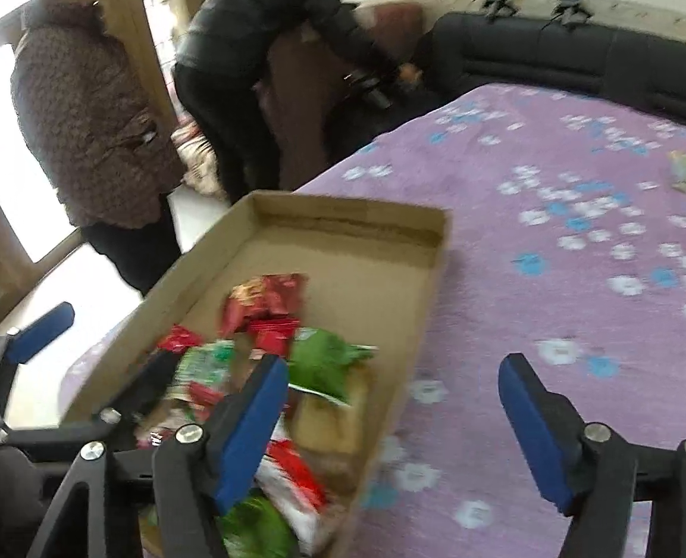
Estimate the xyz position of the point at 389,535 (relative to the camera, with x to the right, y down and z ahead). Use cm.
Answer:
(1.9, 13.6, 15.9)

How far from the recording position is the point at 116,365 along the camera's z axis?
0.235m

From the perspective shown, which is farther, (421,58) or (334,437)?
(421,58)

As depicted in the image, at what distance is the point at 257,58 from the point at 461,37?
2.932ft

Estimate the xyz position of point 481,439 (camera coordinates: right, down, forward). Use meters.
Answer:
(0.077, 0.094, 0.187)

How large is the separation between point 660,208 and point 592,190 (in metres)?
0.085

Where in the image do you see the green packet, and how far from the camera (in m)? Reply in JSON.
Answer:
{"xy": [323, 359], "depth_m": 0.201}

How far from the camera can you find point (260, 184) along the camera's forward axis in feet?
4.534

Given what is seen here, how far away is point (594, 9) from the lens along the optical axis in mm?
946

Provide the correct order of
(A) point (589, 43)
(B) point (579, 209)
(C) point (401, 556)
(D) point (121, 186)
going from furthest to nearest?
(A) point (589, 43), (D) point (121, 186), (B) point (579, 209), (C) point (401, 556)

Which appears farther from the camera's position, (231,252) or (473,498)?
(231,252)

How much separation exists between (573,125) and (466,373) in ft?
1.503

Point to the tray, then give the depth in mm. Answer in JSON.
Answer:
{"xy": [425, 276], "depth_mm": 287}

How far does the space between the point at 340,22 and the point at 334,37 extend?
0.058m

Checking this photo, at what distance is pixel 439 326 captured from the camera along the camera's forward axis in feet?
0.827

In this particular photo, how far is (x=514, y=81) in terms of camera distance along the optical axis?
1225 millimetres

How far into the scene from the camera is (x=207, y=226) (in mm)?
1893

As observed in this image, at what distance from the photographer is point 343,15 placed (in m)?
0.982

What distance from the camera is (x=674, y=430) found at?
14.1cm
